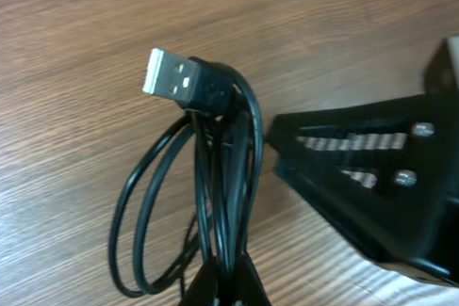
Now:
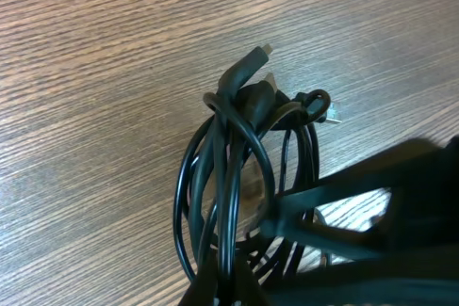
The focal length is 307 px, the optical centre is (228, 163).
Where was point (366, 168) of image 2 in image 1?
moved
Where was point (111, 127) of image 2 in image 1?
[123, 162]
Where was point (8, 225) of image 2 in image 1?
[47, 233]
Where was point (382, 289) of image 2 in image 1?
moved
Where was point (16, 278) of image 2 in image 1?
[50, 273]
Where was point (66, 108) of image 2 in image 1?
[91, 149]
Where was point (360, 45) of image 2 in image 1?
[334, 90]
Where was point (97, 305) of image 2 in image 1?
[107, 300]
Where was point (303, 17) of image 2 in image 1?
[279, 71]
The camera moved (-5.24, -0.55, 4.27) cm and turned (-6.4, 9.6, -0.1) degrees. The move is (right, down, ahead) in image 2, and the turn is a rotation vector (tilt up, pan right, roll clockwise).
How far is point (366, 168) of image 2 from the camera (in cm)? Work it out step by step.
Same point in image 1: it moved, so can't triangulate
Depth by eye ≈ 12.4 cm
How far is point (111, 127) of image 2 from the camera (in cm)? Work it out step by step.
Same point in image 1: (123, 162)
Lens distortion: small
Corrected for the turn = (123, 162) rotated by (6.4, -9.6, 0.1) degrees = (60, 126)
Shift in x = 60 − 111 = -51 px
Pixels from centre = 60 − 228 = -168 px
Depth = (focal length × move right − pixels from centre × move ahead) ÷ shift = (307 × (-5.24) − (-168) × 4.27) ÷ (-51) = (-1608.68 − (-717.36)) ÷ (-51) = -891.32 ÷ (-51) = 17.5 cm
